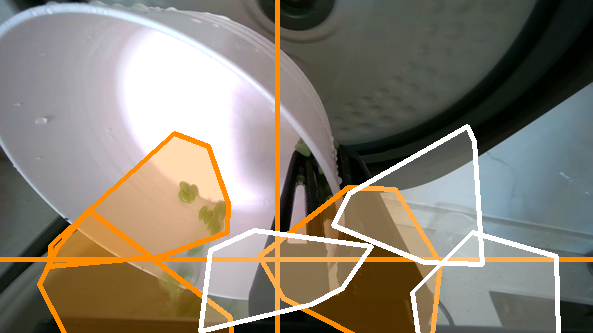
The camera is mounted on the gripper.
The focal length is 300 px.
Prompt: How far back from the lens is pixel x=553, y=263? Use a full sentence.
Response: In camera coordinates, pixel x=553, y=263 has a depth of 53.9 centimeters.

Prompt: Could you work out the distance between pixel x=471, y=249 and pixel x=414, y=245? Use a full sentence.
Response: Pixel x=414, y=245 lies at a distance from pixel x=471, y=249 of about 9.9 centimeters.

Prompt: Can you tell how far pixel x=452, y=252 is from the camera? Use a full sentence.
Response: The estimated depth of pixel x=452, y=252 from the camera is 50.8 centimeters.

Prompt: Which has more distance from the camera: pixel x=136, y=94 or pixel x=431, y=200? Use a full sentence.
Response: When pixel x=431, y=200 and pixel x=136, y=94 are compared by camera distance, the farther is pixel x=431, y=200.

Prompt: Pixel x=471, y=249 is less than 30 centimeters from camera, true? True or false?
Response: False.

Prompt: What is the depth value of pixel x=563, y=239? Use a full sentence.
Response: From the lens, pixel x=563, y=239 is about 54.3 centimeters away.

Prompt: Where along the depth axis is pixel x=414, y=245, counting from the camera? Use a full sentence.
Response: The z-distance from the camera to pixel x=414, y=245 is 50.3 centimeters.

